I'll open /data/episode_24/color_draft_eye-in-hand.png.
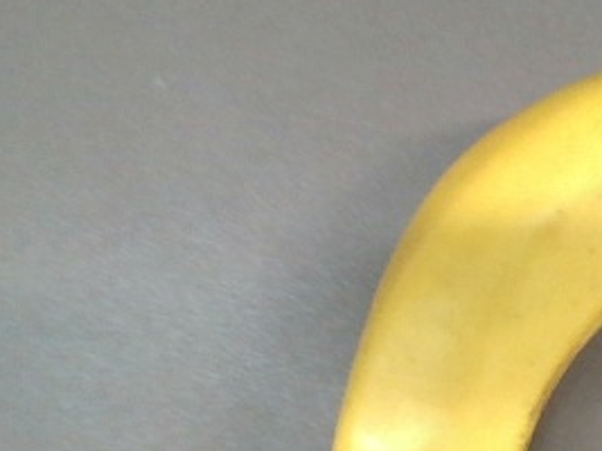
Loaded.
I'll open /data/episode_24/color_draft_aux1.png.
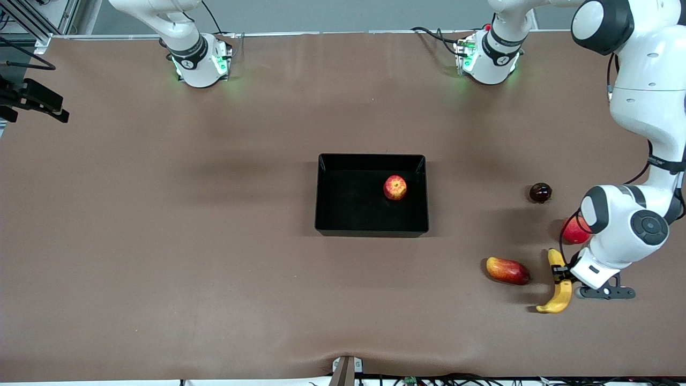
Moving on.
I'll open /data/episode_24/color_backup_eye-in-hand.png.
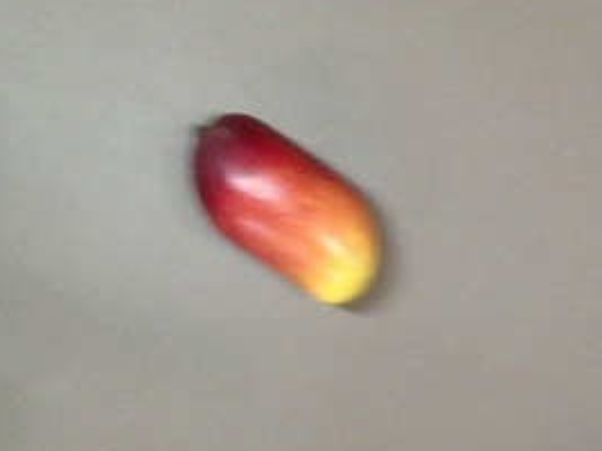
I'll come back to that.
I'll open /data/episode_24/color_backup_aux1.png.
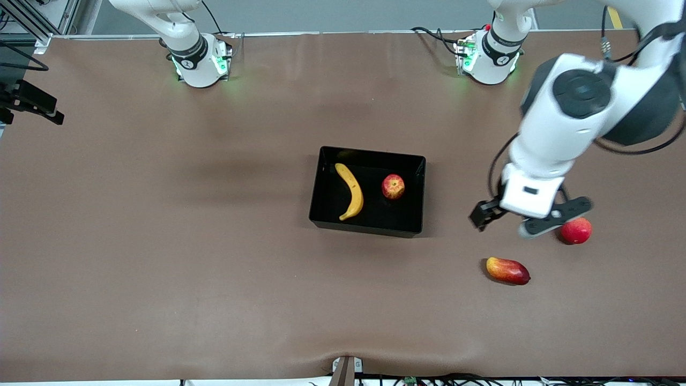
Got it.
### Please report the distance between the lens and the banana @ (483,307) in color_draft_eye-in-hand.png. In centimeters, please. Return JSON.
{"answer_cm": 13.3}

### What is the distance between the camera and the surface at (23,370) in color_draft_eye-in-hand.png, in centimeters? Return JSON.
{"answer_cm": 20.4}

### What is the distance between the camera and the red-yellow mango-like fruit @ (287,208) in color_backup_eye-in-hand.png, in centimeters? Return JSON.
{"answer_cm": 46.4}

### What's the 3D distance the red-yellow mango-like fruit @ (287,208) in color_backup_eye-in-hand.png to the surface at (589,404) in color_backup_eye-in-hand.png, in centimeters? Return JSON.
{"answer_cm": 20.0}

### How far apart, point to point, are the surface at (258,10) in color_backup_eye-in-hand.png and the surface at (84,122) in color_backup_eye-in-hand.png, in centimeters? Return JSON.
{"answer_cm": 12.2}

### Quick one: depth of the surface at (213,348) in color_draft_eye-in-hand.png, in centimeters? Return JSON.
{"answer_cm": 19.4}

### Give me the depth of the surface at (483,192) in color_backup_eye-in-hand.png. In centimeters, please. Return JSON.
{"answer_cm": 49.6}

